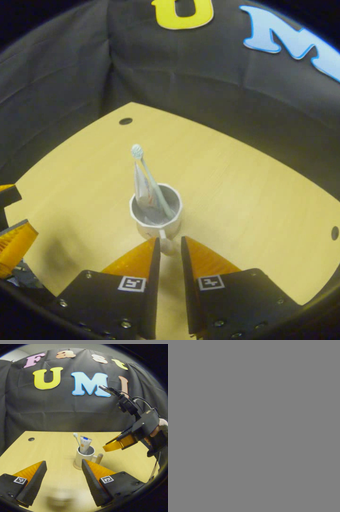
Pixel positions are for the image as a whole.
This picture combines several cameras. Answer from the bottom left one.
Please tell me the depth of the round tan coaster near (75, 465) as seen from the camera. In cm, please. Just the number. 34.7
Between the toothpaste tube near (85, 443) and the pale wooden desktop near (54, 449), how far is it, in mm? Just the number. 275
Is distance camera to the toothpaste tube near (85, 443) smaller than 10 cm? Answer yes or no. no
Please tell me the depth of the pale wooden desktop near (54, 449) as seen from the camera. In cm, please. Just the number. 44.9
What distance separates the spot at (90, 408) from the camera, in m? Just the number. 0.766
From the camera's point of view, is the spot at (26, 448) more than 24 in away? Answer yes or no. no
